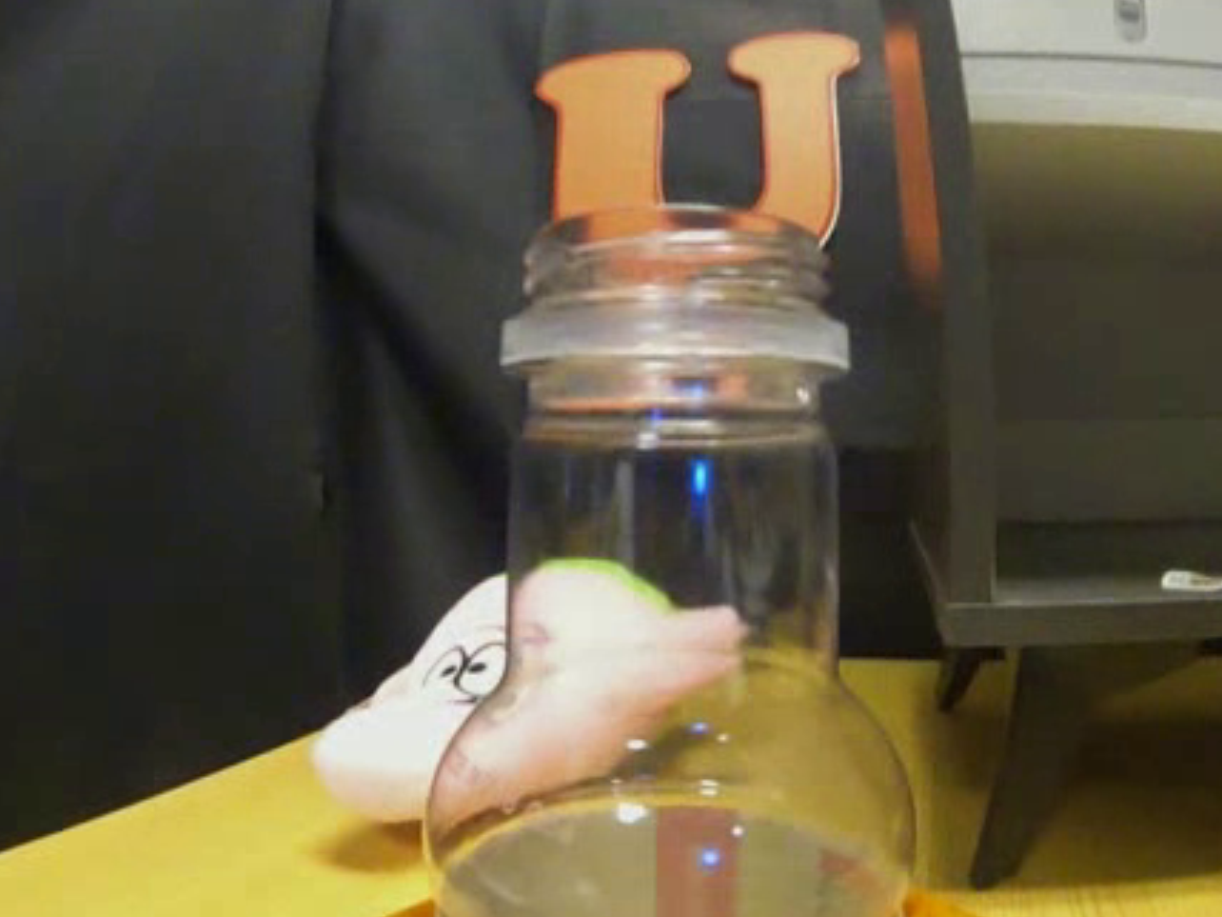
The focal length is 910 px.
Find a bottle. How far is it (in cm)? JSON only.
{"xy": [669, 812], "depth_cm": 9.5}
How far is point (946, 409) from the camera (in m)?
0.32
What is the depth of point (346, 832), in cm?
38.9
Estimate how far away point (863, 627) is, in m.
0.73
